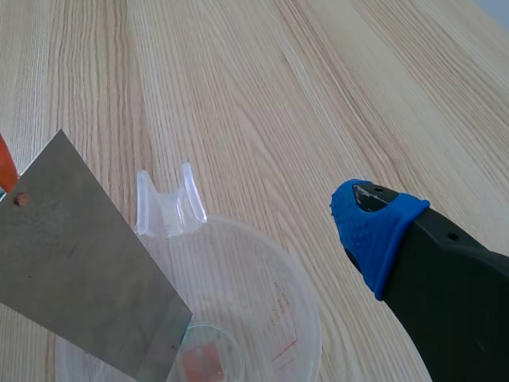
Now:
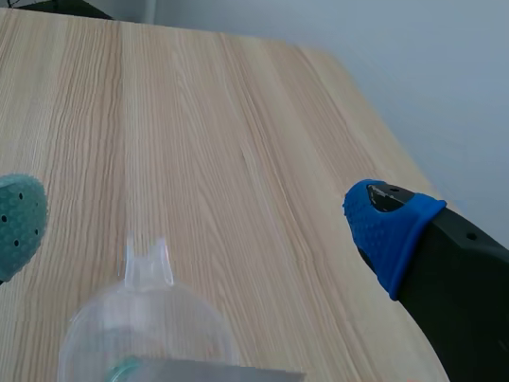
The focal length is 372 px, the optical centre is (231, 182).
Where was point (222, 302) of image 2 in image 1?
[287, 237]
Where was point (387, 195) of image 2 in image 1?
on the gripper
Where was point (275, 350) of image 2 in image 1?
[364, 287]
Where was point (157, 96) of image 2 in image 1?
[169, 5]
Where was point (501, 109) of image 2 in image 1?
out of view
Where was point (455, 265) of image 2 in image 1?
on the gripper
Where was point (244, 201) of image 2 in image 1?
[295, 110]
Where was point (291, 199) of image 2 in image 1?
[354, 99]
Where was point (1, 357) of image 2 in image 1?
[29, 334]
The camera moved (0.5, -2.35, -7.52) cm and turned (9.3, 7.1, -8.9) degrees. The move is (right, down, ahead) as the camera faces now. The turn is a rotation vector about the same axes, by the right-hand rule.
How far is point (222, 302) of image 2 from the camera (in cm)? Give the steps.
Match in image 1: (287, 237)
Lens distortion: small
With the camera's turn undone = (287, 237) rotated by (-9.3, -7.1, 8.9) degrees = (228, 305)
Shift in x = 228 − 222 = 6 px, too small to triangulate
Depth ≈ 31.6 cm
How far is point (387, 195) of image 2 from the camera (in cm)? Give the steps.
Match in image 1: it moves with the camera, so can't triangulate
Depth ≈ 9.6 cm
